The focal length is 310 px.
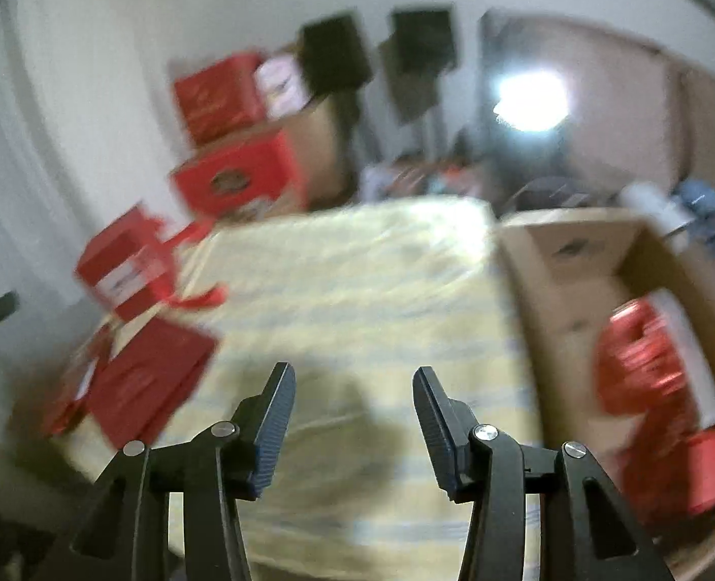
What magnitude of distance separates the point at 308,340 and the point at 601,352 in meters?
0.28

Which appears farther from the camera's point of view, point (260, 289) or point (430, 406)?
point (260, 289)

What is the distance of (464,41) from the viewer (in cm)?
75.6

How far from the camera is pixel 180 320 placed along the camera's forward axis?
0.35 metres

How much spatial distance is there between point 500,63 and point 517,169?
0.49 metres

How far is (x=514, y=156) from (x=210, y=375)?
65.3 cm

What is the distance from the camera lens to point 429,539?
0.14 meters

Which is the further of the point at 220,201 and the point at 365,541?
the point at 220,201

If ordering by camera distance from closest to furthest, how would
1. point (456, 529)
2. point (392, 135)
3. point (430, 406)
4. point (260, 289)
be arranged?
point (430, 406)
point (456, 529)
point (260, 289)
point (392, 135)

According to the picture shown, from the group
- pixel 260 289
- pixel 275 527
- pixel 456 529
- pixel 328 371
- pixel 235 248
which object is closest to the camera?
pixel 456 529

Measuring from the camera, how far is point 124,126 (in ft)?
1.57

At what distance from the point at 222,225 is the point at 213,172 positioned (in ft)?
0.53

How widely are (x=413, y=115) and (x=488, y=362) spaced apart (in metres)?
1.03

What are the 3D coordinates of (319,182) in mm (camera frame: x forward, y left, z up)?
(814, 103, 294)

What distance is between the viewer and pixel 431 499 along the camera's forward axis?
16.6cm

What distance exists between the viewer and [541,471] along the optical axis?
63 millimetres

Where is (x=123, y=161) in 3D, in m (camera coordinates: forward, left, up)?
(0.492, 0.505, 0.279)

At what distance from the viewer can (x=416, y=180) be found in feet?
2.42

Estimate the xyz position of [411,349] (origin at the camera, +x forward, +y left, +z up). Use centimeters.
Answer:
(25.4, -4.5, -4.9)

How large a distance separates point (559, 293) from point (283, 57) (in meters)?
0.80

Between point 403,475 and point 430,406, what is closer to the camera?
point 430,406

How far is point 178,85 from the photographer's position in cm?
58.4

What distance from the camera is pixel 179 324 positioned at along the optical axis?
321mm
